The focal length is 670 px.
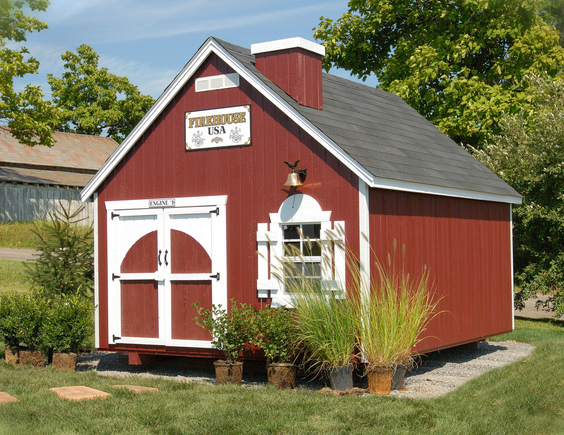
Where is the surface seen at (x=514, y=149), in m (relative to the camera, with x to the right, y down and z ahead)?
(5.75, -1.69, 16.47)

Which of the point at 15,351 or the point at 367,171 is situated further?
the point at 15,351

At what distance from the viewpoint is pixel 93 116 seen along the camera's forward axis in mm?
39844

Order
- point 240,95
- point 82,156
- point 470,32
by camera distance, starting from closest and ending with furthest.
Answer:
point 240,95 < point 470,32 < point 82,156

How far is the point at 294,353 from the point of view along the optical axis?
8.51 meters

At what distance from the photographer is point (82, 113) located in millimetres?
40156

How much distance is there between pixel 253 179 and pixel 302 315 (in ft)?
7.74

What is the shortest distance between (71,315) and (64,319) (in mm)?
101

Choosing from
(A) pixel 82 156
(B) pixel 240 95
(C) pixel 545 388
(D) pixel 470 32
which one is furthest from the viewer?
(A) pixel 82 156

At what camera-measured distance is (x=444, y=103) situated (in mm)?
20016

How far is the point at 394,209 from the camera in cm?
905

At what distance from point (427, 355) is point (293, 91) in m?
5.33

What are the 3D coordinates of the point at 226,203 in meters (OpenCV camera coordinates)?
(-0.81, -0.21, 9.67)

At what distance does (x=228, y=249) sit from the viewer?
9.59 metres

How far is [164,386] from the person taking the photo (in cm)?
827

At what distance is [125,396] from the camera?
753 cm

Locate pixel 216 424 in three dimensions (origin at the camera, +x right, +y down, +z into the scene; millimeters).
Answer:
(-623, 1969, 6336)

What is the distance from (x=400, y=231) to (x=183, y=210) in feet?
10.5

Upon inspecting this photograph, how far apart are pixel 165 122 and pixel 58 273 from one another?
3.29 metres

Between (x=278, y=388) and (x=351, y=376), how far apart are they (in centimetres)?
97

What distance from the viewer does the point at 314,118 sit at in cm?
906

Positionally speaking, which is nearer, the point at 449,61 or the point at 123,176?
the point at 123,176
